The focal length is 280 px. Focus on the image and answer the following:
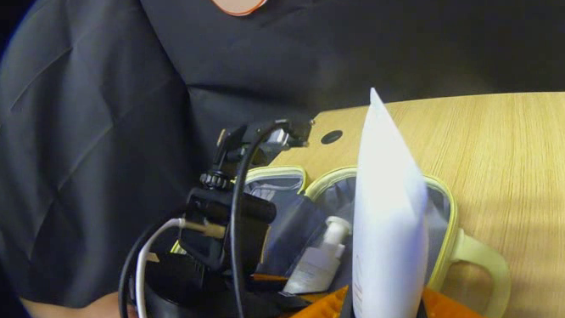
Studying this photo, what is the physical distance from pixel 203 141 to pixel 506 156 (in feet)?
2.44

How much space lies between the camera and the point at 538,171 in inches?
9.06

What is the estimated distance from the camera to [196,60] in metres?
0.65

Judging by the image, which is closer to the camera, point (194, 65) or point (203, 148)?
point (194, 65)

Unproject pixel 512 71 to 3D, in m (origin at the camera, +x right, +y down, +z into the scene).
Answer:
(0.383, -0.189, 0.321)

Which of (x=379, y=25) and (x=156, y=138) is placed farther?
(x=156, y=138)

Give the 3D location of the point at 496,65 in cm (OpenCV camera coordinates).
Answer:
(35.2, -19.9, 33.3)

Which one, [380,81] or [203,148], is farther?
[203,148]

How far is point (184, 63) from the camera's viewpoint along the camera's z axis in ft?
2.19

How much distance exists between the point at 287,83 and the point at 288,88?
1.3 cm

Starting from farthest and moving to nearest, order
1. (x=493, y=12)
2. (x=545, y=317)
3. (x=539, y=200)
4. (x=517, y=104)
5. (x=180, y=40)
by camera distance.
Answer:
1. (x=180, y=40)
2. (x=517, y=104)
3. (x=493, y=12)
4. (x=539, y=200)
5. (x=545, y=317)

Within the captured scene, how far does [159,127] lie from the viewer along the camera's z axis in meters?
0.72

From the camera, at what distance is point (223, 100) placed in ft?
2.32

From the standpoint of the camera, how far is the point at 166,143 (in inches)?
29.37

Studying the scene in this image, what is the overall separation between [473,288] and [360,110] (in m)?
0.51

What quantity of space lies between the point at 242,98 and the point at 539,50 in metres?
0.67

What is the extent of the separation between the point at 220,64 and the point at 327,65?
27.4cm

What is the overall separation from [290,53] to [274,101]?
6.07 inches

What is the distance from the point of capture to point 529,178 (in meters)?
0.23

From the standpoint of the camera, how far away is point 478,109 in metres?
0.38

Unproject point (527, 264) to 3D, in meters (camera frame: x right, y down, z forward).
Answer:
(0.238, 0.126, 0.170)

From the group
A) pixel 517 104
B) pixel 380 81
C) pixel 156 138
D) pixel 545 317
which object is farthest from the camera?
pixel 156 138

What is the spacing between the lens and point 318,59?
0.54 metres
